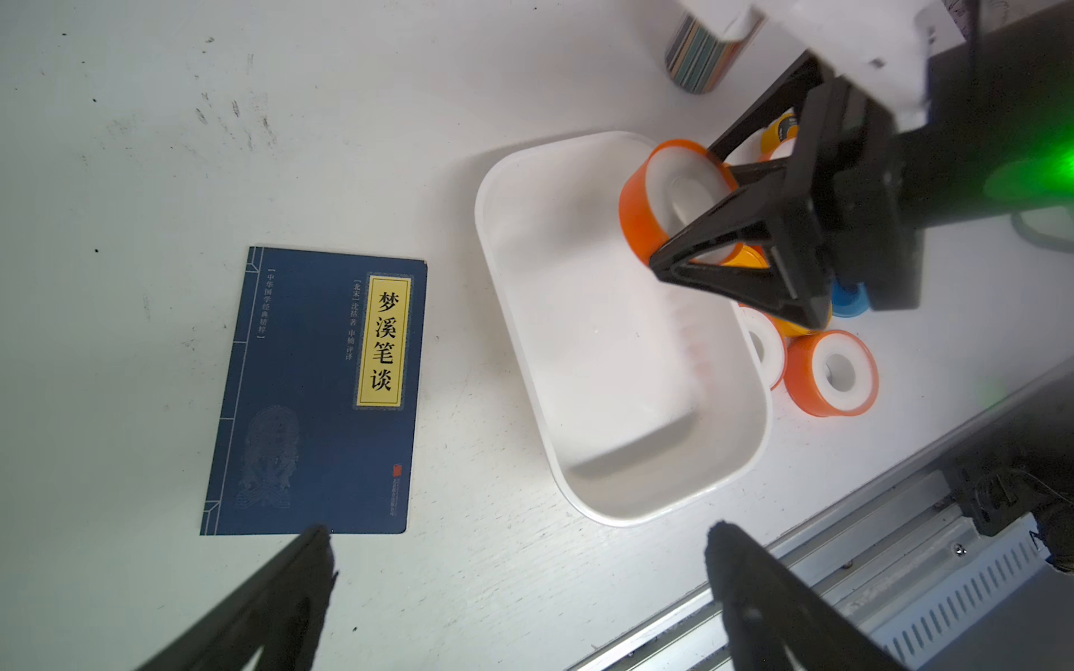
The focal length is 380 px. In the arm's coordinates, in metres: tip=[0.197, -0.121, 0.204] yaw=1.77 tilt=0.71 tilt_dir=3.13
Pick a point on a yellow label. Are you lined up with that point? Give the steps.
Yellow label: at (383, 343)
Where the gripper would land if it went straight down: (485, 464)
Error right in the image ≈ -0.076 m
Error up in the image ≈ 0.083 m
Image right, in the arm's axes = (cos(yaw), sin(yaw)) = (cos(1.77), sin(1.77)) = (-0.198, 0.980)
Image up, in the arm's axes = (-sin(yaw), cos(yaw)) = (-0.980, -0.198)
Move = error right * image right + error up * image up = -0.076 * (-0.198, 0.980) + 0.083 * (-0.980, -0.198) = (-0.066, -0.091) m
Target = tip + move = (0.197, -0.121) + (-0.066, -0.091) = (0.131, -0.212) m
Length of the move = sqrt((-0.066)^2 + (-0.091)^2) = 0.112 m
Lined up (within 0.02 m)? 0.112 >= 0.02, so no
